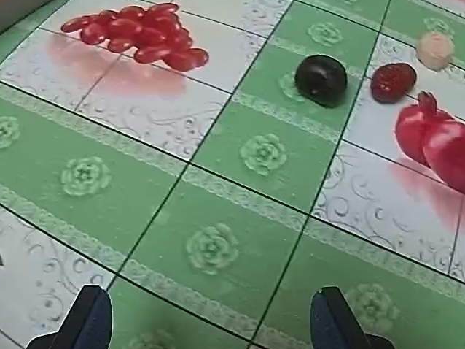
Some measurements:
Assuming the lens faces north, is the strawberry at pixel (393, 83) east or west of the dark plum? east
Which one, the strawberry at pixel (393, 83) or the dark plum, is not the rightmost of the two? the dark plum
